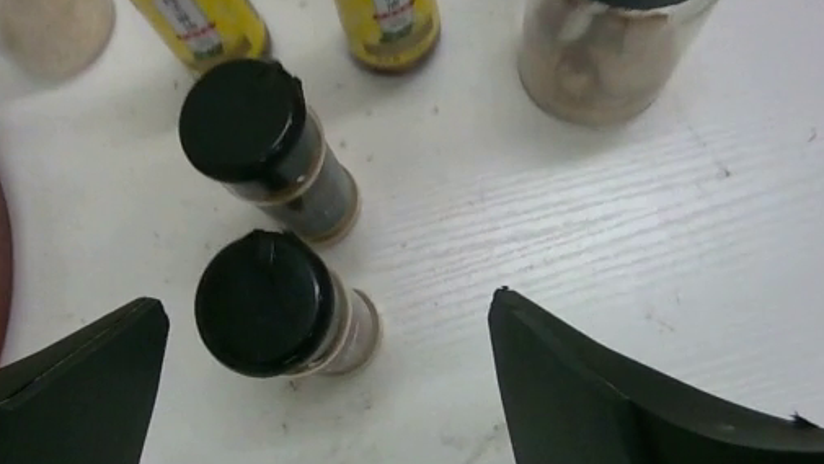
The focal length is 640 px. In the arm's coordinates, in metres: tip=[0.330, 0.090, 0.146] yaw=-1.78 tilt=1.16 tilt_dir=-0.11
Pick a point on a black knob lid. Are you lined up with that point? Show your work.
Black knob lid: at (243, 113)
Going straight down, the gripper lands at: (402, 355)
Offset right in the picture ~ -0.031 m
Offset up in the picture ~ 0.064 m
Picture right, in the arm's axes = (cos(yaw), sin(yaw)) = (cos(-1.78), sin(-1.78)) = (-0.208, -0.978)
Picture up, in the arm's axes = (-sin(yaw), cos(yaw)) = (0.978, -0.208)
Move = offset right * picture right + offset up * picture up = -0.031 * (-0.208, -0.978) + 0.064 * (0.978, -0.208) = (0.069, 0.017) m
Goal = tip + move = (0.330, 0.090) + (0.069, 0.017) = (0.399, 0.107) m
Distance to move = sqrt(0.069**2 + 0.017**2) = 0.071 m
Lined up (within 0.02 m)? 0.071 >= 0.02, so no
